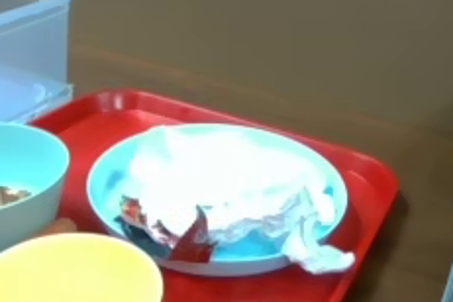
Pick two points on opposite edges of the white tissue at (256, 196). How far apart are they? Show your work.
Real span ≈ 14.8 cm
Endpoints: (129, 161), (333, 218)
Span in the image = √((333 - 129)² + (218 - 161)²) = 212 px
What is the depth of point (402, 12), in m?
0.603
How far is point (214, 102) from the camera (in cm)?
64.3
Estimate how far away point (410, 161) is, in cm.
56.8
